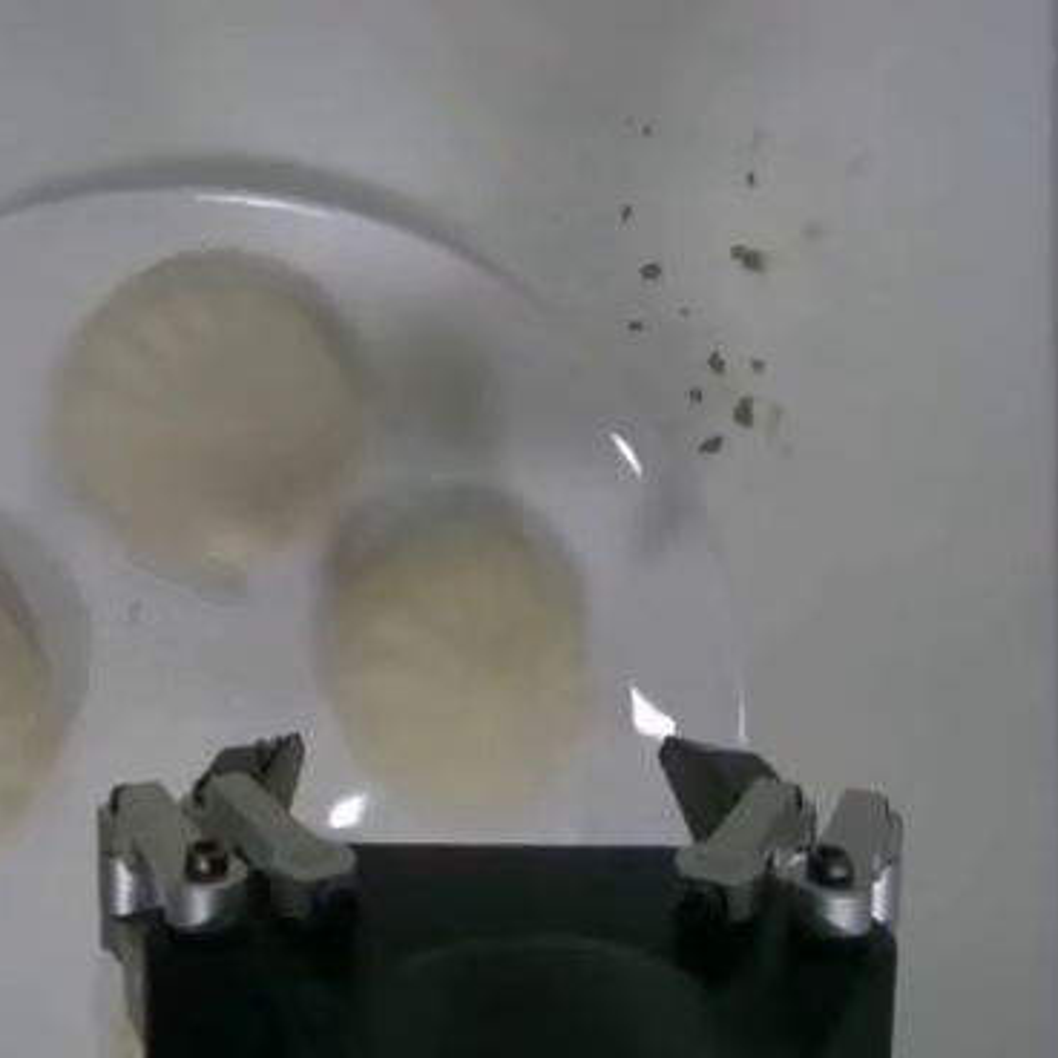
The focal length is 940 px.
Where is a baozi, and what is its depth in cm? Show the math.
Location: (452, 633)
Opposite edges: (448, 487), (465, 808)
Size in the image = √((465 − 448)² + (808 − 487)²) = 321 px
Real size ≈ 10.0 cm
Depth = focal length × real size / size in the image = 940 × 10.0 / 321 = 29.3 cm
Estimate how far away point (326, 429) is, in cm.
28.1
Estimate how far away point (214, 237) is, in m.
0.26
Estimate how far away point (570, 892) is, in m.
0.15
